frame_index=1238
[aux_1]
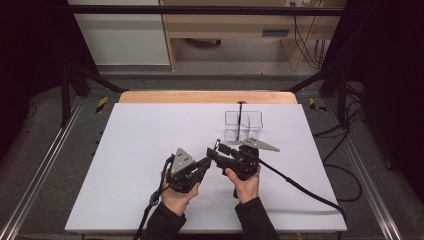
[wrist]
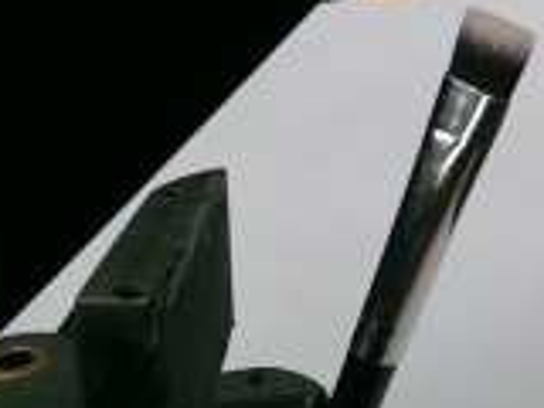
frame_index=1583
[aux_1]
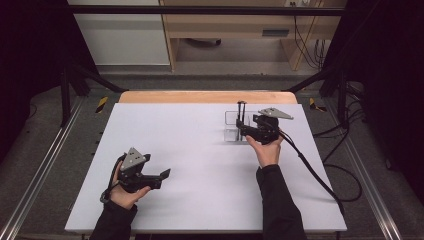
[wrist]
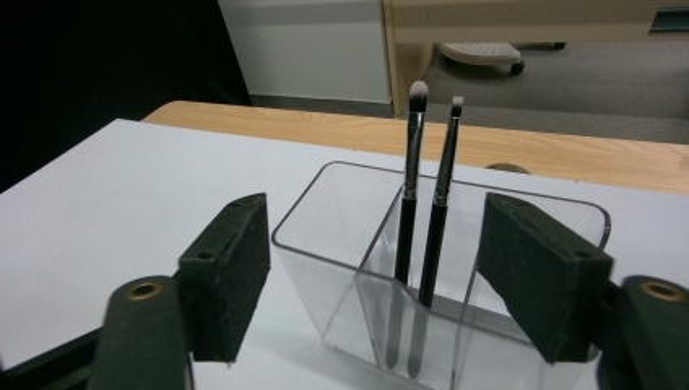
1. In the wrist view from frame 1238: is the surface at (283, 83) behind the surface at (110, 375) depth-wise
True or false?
true
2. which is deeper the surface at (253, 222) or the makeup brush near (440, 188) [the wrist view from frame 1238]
the surface at (253, 222)
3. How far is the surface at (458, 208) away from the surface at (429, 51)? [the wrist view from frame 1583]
72.8 inches
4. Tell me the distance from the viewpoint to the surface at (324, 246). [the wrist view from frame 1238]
14.7 inches
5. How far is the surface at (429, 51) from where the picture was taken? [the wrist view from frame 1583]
71.7 inches
